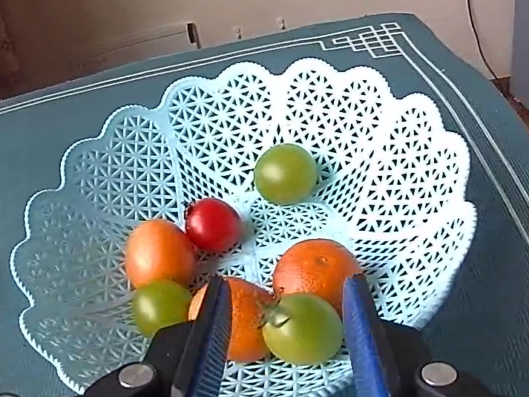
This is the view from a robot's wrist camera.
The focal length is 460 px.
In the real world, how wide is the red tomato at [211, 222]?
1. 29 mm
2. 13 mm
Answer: 1
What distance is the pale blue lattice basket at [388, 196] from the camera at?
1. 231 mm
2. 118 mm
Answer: 1
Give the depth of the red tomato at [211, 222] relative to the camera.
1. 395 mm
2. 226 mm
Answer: 2
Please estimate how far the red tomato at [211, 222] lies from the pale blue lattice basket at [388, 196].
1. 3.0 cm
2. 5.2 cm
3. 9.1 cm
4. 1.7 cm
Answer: 3
